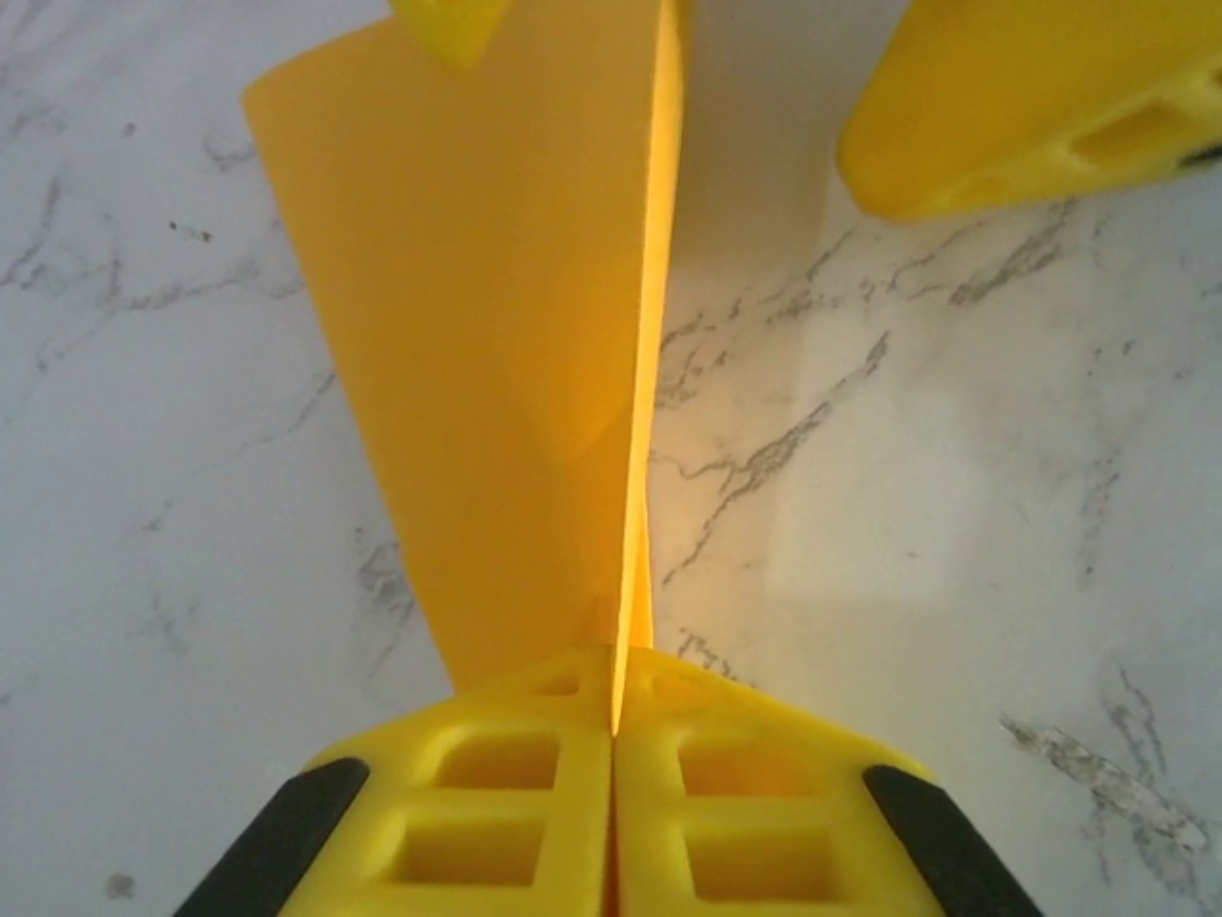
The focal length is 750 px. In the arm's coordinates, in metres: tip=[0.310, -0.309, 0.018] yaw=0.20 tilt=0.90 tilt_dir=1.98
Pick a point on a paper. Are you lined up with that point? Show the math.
Paper: at (478, 214)
Where the gripper would land if lowered vertically: (626, 690)
Error right in the image ≈ -0.025 m
Error up in the image ≈ 0.078 m
Image right, in the arm's axes = (cos(yaw), sin(yaw)) = (cos(0.20), sin(0.20)) = (0.980, 0.199)
Image up, in the arm's axes = (-sin(yaw), cos(yaw)) = (-0.199, 0.980)
Move = error right × image right + error up × image up = -0.025 × (0.980, 0.199) + 0.078 × (-0.199, 0.980) = (-0.040, 0.071) m
Goal = tip + move = (0.310, -0.309) + (-0.040, 0.071) = (0.270, -0.238) m
Distance to move = √((-0.040)² + 0.071²) = 0.081 m
Lined up (within 0.02 m)? 0.081 ≥ 0.02, so no
